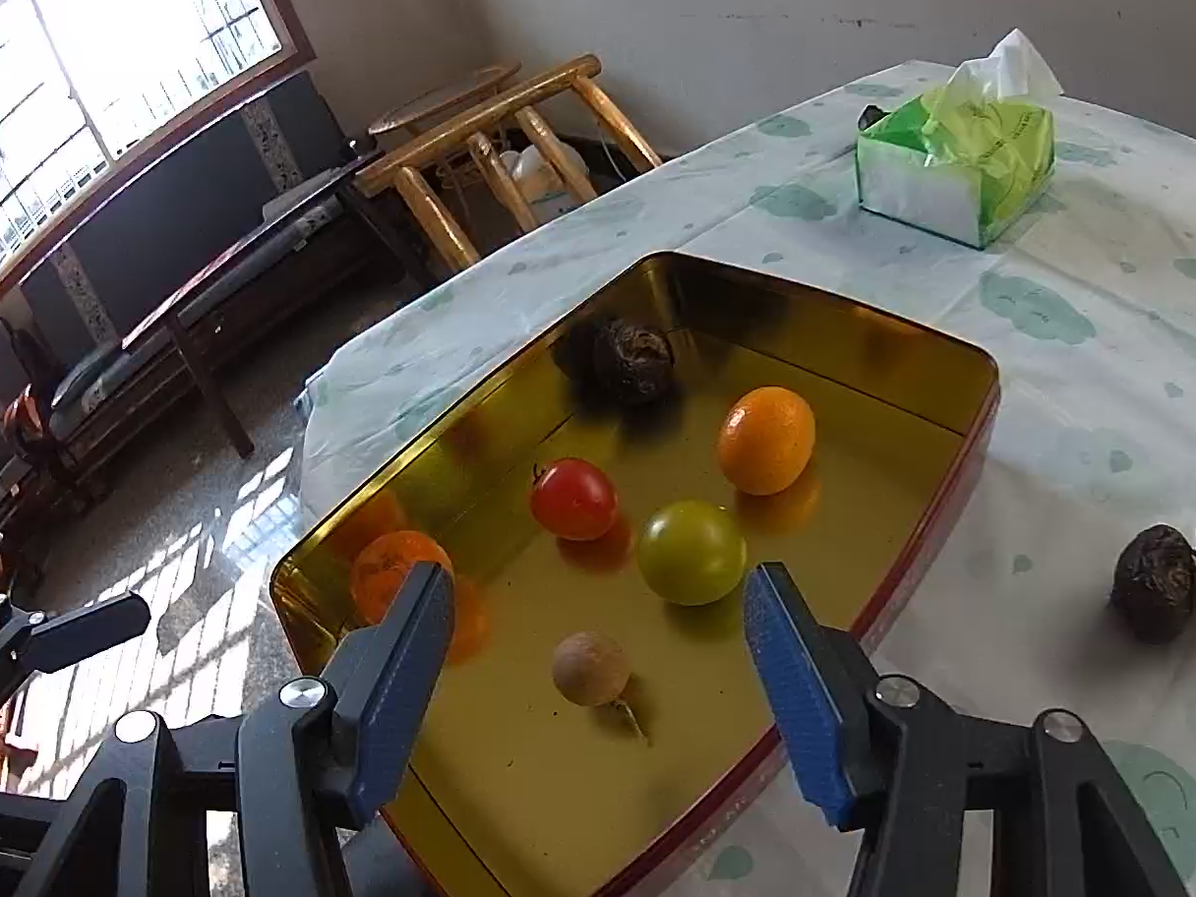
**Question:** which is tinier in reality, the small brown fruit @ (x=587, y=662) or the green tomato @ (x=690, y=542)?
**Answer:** small brown fruit

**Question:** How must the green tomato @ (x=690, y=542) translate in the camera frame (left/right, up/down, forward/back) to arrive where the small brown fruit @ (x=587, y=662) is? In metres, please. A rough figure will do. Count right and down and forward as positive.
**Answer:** (-0.03, +0.04, -0.01)

